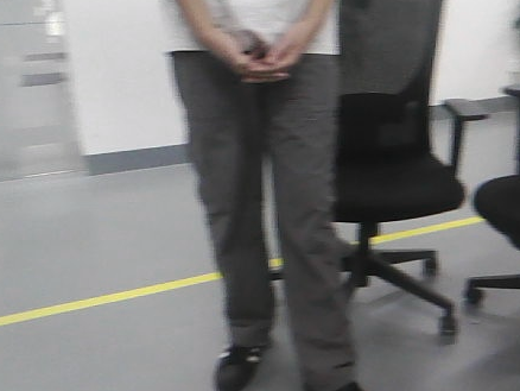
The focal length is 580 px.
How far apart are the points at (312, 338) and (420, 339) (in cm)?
44.3
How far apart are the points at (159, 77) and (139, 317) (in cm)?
181.5
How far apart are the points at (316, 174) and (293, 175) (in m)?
0.055
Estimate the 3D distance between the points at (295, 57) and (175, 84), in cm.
229.4
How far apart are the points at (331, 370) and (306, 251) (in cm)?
28.5
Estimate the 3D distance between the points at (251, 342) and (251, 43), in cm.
77.1
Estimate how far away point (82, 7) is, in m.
2.972
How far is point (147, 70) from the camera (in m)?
3.191
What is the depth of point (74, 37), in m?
3.003
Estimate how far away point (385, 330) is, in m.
1.753
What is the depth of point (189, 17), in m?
1.187
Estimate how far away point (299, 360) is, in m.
1.622
